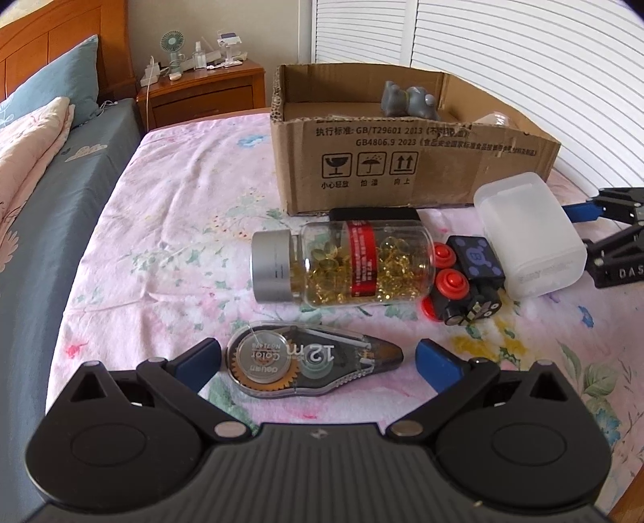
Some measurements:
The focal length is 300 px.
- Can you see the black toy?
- Yes.
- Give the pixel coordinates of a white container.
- column 527, row 237
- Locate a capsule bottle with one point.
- column 342, row 266
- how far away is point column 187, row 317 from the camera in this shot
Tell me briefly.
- 165 millimeters or so.
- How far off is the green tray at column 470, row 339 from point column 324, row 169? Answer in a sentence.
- I can't find the green tray in this picture.
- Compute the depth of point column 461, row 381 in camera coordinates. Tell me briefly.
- 79 millimeters or so.
